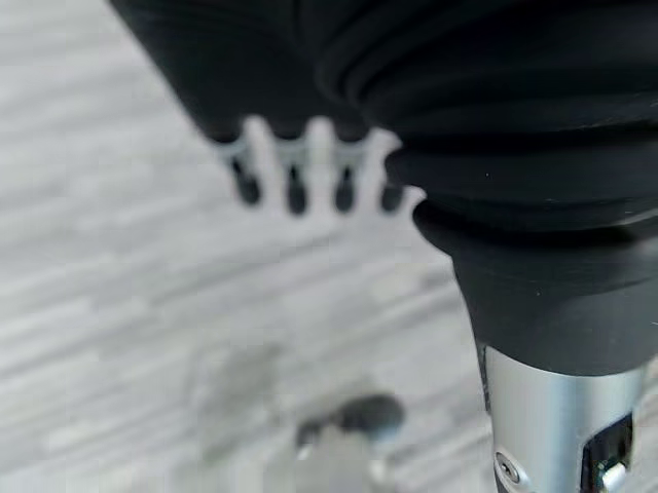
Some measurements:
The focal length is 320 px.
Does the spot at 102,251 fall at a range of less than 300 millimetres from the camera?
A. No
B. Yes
A.
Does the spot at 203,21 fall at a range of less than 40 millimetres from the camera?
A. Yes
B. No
B.
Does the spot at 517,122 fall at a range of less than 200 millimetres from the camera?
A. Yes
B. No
A.
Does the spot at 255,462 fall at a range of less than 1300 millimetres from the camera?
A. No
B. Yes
B.
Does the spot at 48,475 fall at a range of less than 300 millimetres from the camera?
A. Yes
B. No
B.
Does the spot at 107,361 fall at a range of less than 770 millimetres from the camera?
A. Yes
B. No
A.
